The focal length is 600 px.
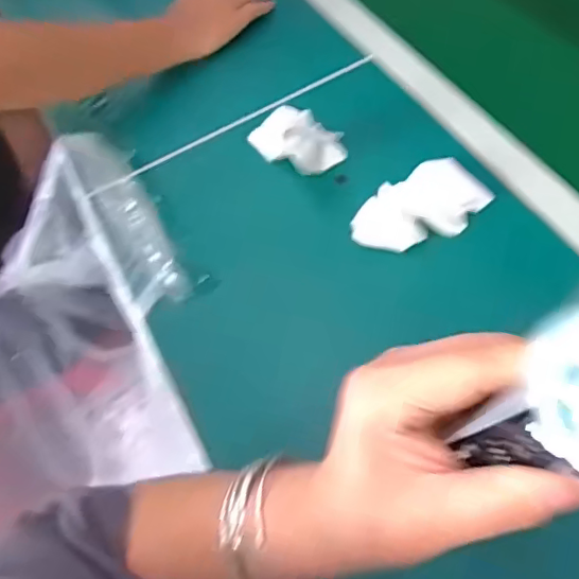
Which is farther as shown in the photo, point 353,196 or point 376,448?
point 353,196

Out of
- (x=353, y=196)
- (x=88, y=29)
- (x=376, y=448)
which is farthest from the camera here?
(x=88, y=29)

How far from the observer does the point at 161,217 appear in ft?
2.033

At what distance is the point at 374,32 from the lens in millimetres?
689

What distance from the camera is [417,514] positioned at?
21.8 centimetres

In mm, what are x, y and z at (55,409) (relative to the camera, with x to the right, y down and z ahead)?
(-283, 146, 892)

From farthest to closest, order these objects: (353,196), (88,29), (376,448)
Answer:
1. (88,29)
2. (353,196)
3. (376,448)

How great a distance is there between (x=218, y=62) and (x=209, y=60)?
14 millimetres

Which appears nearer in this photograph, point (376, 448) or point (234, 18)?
point (376, 448)

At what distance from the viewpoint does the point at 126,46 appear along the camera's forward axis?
0.752 meters

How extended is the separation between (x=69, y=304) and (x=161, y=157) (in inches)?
10.09

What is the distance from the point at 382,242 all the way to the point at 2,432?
0.546m

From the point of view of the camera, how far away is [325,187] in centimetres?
60.0

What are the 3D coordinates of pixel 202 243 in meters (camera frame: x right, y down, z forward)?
(-0.072, -0.046, 0.586)

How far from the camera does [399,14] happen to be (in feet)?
3.578

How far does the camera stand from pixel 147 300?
58.0 cm

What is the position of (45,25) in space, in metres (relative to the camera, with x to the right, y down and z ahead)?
(-0.245, -0.279, 0.669)

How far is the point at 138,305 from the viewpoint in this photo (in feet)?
1.913

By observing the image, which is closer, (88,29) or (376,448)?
(376,448)

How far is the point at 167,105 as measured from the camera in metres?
0.737

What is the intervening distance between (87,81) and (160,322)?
34.2cm

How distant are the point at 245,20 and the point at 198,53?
7.2cm

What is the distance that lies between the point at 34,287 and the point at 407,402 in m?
0.669
